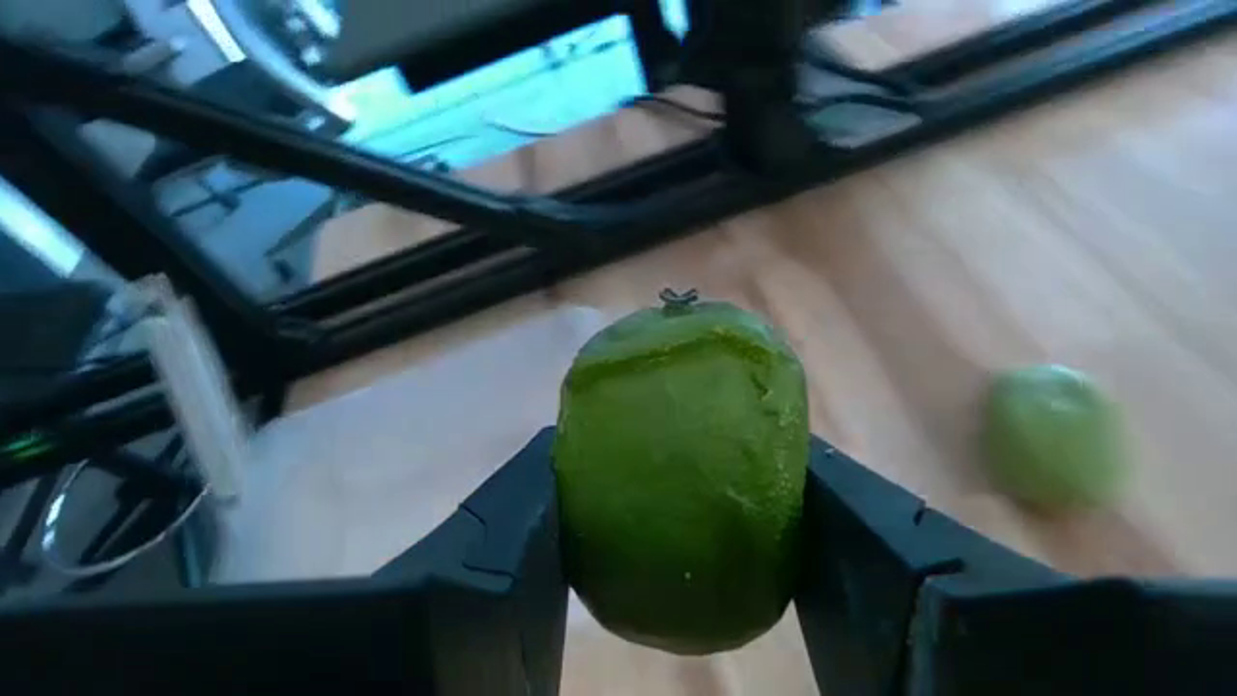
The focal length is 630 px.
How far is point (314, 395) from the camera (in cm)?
41.2
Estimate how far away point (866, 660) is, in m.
0.071
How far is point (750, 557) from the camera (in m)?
0.080
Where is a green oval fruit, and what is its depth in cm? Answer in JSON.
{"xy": [681, 445], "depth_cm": 8.1}
